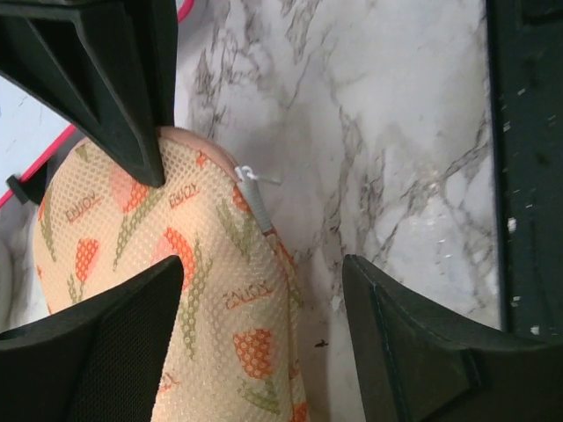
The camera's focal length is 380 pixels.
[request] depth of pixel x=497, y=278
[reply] 17.8 cm
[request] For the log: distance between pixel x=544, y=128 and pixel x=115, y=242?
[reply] 20.7 cm
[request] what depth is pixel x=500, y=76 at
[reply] 18.9 cm
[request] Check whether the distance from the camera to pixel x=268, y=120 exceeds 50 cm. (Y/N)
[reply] N
